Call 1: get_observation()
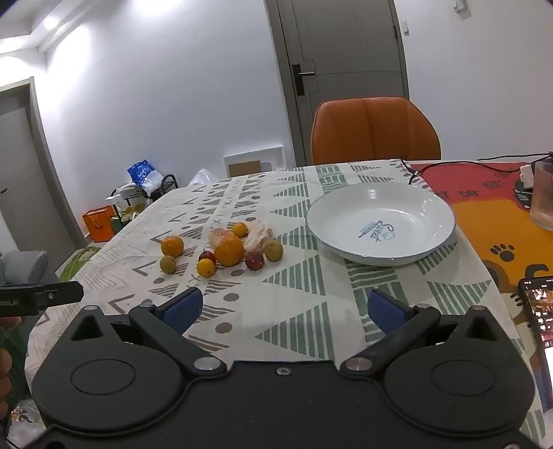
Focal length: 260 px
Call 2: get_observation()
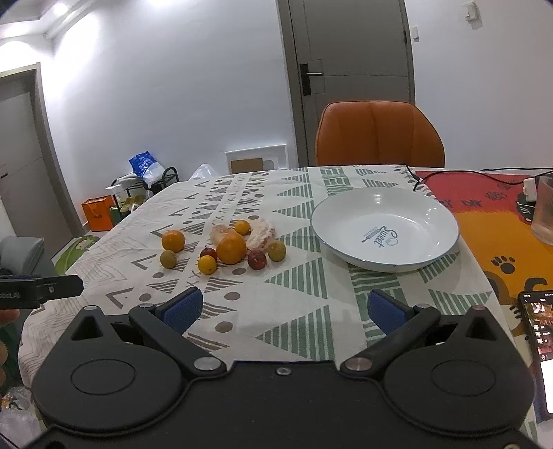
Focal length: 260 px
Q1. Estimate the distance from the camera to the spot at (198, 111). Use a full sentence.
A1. The range from the camera to the spot at (198, 111) is 1.73 m.

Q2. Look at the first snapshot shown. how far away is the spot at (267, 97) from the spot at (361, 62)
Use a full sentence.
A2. The 3D distance between the spot at (361, 62) and the spot at (267, 97) comes to 0.71 m.

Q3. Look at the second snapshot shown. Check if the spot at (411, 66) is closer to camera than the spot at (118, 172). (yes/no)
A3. yes

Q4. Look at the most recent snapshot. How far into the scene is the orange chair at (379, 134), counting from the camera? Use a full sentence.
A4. The orange chair at (379, 134) is at a depth of 0.85 m.

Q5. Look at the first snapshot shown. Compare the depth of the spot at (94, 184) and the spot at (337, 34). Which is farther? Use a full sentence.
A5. Of the spot at (94, 184) and the spot at (337, 34), the camera is farther from the spot at (94, 184).

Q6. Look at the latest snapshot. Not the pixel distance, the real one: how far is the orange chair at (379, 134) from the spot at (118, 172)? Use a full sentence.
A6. The estimated distance from the spot at (118, 172) to the orange chair at (379, 134) is 2.25 m.

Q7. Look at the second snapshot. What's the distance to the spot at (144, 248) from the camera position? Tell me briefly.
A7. The spot at (144, 248) is at a depth of 0.41 m.

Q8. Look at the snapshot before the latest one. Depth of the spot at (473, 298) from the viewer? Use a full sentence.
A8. The estimated depth of the spot at (473, 298) from the camera is 0.21 m.

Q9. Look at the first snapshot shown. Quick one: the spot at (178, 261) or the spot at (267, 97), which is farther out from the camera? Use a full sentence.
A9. Out of the spot at (267, 97) and the spot at (178, 261), the one further from the camera is the spot at (267, 97).

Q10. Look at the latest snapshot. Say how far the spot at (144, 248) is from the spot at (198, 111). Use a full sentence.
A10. Going straight from the spot at (144, 248) to the spot at (198, 111) covers 1.66 m.

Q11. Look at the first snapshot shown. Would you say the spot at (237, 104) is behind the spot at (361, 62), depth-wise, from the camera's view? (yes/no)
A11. yes

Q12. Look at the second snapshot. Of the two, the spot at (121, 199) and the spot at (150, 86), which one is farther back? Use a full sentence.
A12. Of the spot at (121, 199) and the spot at (150, 86), the one sitting further away is the spot at (121, 199).

